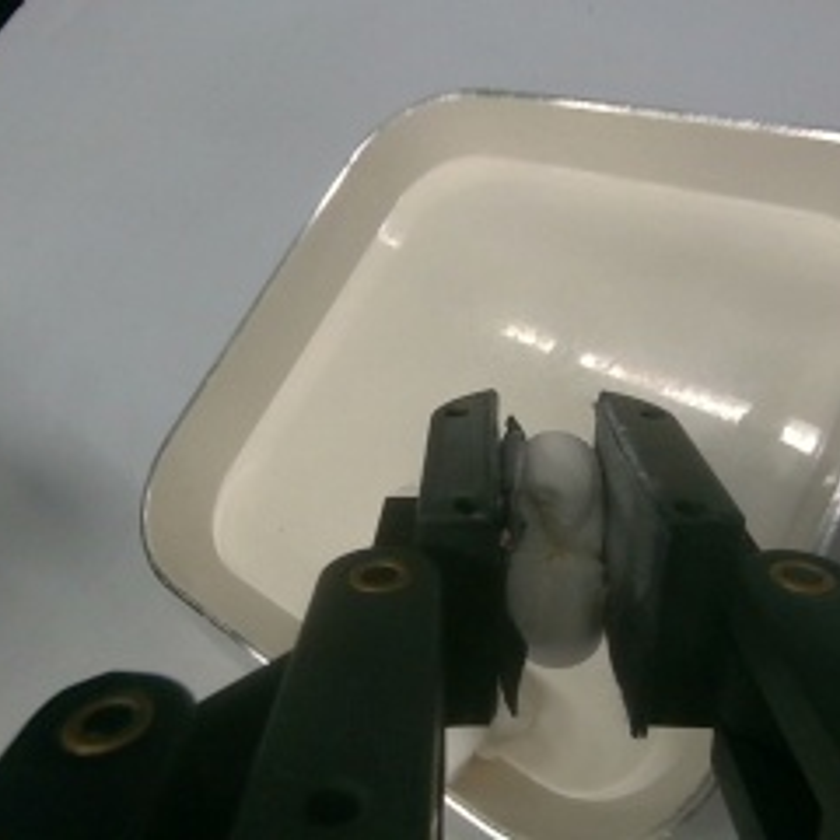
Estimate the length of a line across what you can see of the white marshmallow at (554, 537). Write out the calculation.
Actual size ≈ 3.2 cm
Endpoints: (554, 432), (554, 666)
Size in pixels = 666 - 432 = 234 px
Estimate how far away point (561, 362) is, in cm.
18.1
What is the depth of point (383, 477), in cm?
18.6
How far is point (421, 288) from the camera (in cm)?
20.8
